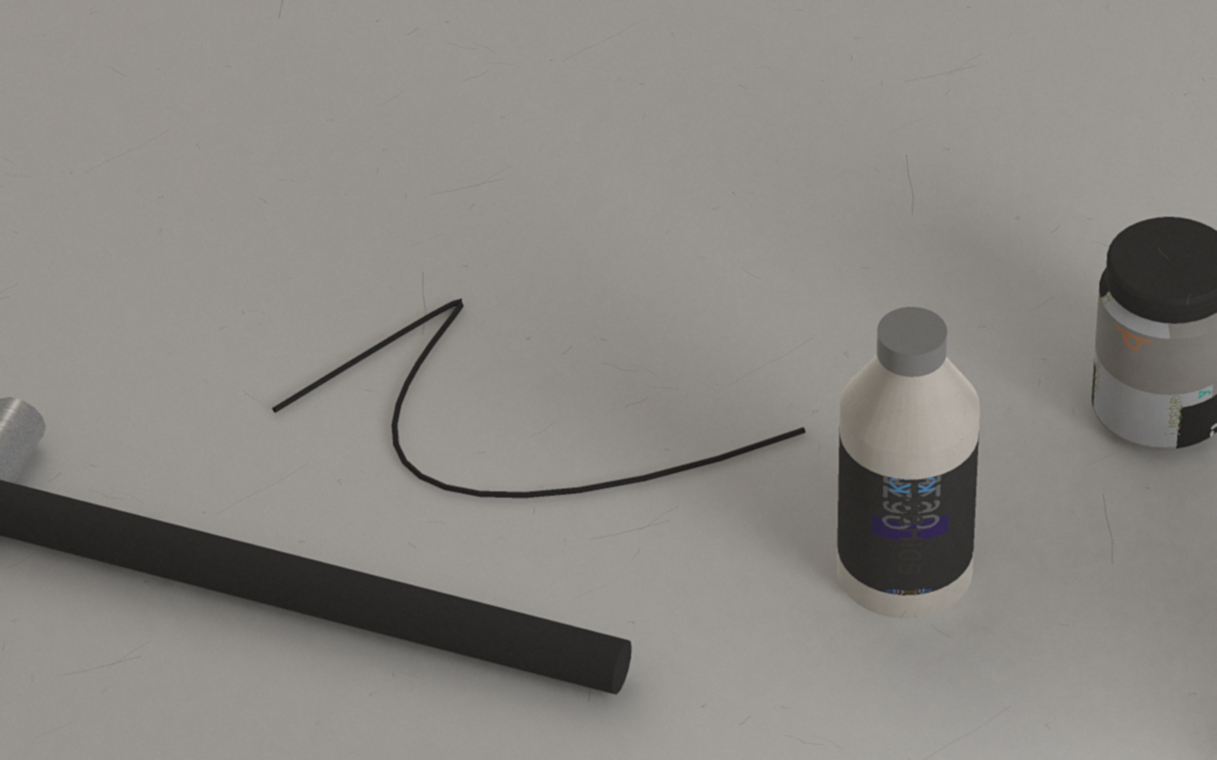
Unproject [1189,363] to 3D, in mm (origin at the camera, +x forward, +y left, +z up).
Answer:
(2195, -261, 7)

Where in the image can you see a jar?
[1158,334]

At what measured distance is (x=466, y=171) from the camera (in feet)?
7.83

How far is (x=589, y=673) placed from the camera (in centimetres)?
212.4

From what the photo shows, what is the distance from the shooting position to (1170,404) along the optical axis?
2.21 meters

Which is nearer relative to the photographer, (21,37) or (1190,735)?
(1190,735)

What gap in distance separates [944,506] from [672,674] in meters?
0.14

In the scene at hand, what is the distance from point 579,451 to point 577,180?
18.8 cm

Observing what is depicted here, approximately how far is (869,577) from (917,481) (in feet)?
0.22

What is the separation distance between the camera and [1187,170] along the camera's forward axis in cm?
237.8

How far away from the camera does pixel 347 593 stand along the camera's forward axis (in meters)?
2.15

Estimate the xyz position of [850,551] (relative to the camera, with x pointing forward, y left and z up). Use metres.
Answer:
(2.157, -0.107, -0.076)

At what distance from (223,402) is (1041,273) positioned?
0.39 metres

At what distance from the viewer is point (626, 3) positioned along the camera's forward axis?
2.48 meters

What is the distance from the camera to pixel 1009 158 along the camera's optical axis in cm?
238.7

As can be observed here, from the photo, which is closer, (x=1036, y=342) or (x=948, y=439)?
(x=948, y=439)

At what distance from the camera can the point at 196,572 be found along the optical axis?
217.3 centimetres
